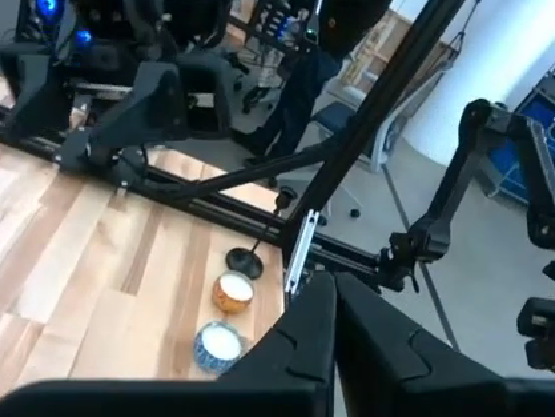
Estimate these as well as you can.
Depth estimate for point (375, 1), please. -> 2018 millimeters
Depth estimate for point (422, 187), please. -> 3848 millimeters
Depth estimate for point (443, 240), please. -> 814 millimeters
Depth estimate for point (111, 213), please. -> 691 millimeters
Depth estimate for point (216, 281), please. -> 653 millimeters
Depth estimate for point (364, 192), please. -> 3194 millimeters
